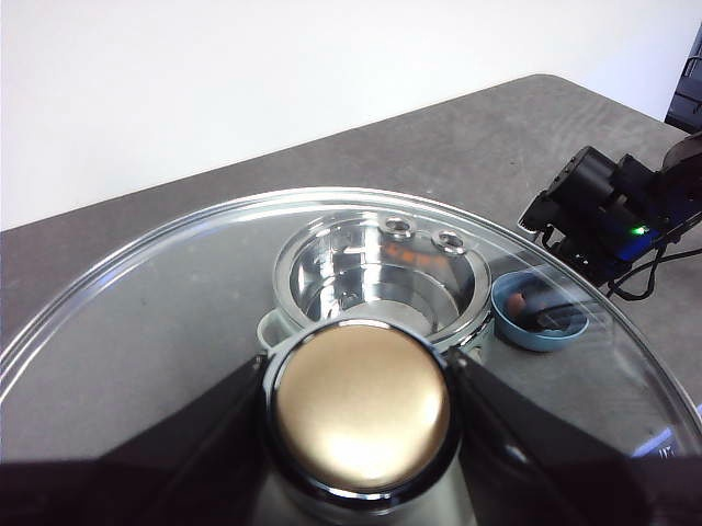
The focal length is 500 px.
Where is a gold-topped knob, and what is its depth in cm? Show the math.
Pixel: (362, 395)
Edge pixels: (278, 423), (447, 389)
Span in pixels = √((447 - 278)² + (423 - 389)²) = 172 px
Physical span ≈ 3.6 cm
Depth = focal length · physical span / span in pixels = 500 · 3.6 / 172 = 10.5 cm
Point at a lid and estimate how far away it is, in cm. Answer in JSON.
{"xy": [67, 408], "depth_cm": 16.4}
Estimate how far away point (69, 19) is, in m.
0.71
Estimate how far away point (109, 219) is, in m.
0.85
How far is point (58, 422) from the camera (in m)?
0.16
